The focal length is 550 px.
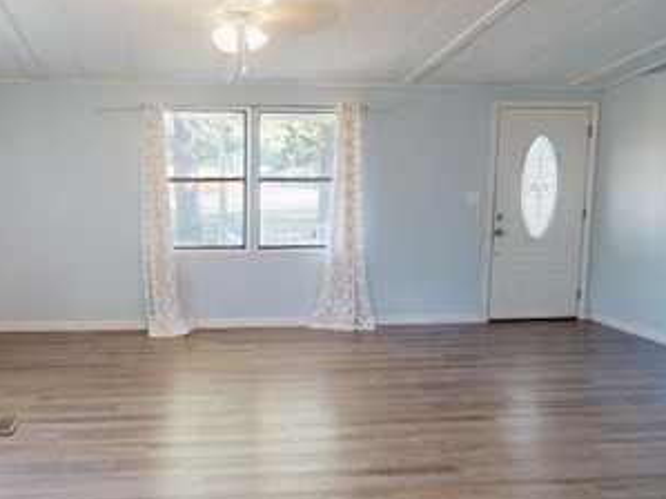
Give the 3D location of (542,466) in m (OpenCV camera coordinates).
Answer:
(0.95, 1.05, 2.99)

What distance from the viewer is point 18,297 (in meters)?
4.47

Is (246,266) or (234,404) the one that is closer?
(234,404)

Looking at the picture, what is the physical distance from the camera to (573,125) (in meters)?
5.81

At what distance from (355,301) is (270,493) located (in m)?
2.88

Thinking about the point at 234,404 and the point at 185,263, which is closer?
the point at 234,404

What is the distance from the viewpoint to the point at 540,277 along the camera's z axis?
5.92 meters

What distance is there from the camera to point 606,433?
3462 mm

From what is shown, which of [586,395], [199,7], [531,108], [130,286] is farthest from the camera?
[531,108]

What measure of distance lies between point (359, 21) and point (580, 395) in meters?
2.82

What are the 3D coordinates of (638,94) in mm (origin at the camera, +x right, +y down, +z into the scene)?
(2566, -1379, 5559)

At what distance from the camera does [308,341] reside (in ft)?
15.6

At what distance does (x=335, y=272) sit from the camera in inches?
203

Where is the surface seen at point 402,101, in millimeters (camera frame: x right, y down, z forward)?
(559, -1375, 5307)

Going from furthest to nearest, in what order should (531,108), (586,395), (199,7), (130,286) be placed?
1. (531,108)
2. (130,286)
3. (586,395)
4. (199,7)

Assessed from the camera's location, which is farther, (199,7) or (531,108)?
(531,108)

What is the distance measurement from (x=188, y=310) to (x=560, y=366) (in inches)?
119

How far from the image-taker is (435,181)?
5.47 m

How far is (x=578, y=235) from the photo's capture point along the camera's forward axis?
19.6 feet

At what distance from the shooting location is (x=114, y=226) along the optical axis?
15.2 ft

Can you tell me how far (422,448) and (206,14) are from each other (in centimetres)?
279

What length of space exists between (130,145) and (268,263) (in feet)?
5.48

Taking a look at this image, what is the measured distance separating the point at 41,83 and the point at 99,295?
195cm
